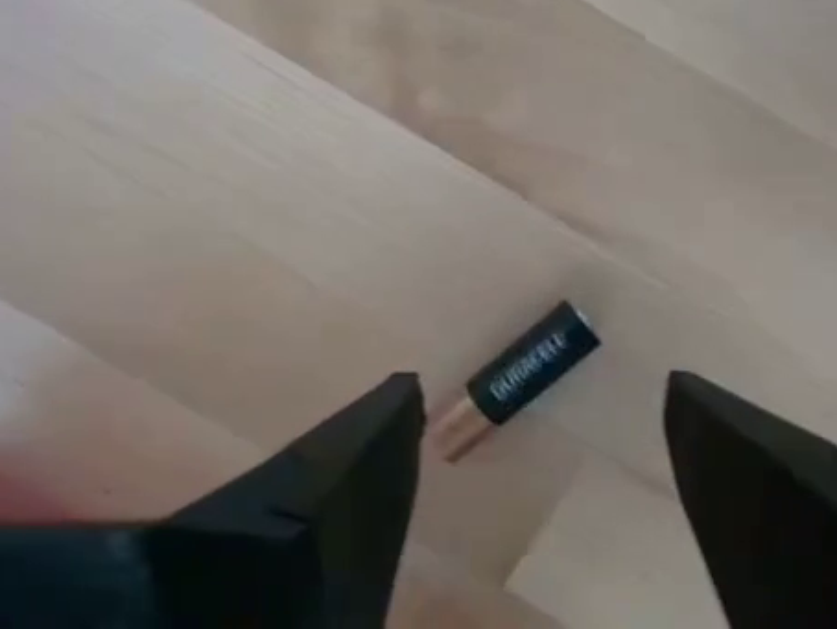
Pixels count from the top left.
Input: What's the depth to the black-and-copper battery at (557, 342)?
(A) 146 millimetres
(B) 506 millimetres
(C) 272 millimetres
(D) 941 millimetres
Output: A
Input: What lateral offset do the fingertips have to make up to be aligned with the black-and-copper battery in mm?
Output: 5 millimetres right
